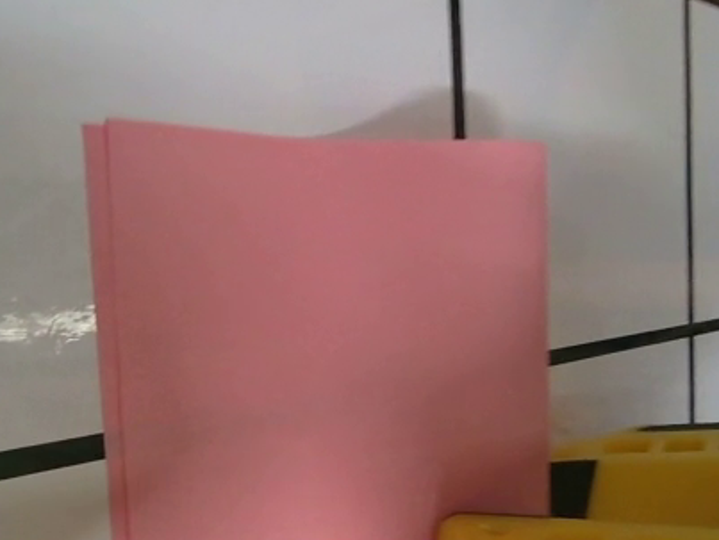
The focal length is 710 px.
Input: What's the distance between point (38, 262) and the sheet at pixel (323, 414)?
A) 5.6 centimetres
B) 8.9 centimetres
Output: A) 5.6 centimetres
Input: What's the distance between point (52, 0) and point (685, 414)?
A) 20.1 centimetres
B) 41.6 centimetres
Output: A) 20.1 centimetres
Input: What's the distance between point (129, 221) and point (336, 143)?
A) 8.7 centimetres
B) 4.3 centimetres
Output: B) 4.3 centimetres
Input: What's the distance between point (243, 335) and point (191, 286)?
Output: 1.3 centimetres
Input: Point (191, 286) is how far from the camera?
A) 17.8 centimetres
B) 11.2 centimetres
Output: B) 11.2 centimetres
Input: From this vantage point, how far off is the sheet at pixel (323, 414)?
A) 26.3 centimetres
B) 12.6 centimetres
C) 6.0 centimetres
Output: B) 12.6 centimetres
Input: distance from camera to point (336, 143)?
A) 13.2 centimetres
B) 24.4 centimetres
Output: A) 13.2 centimetres
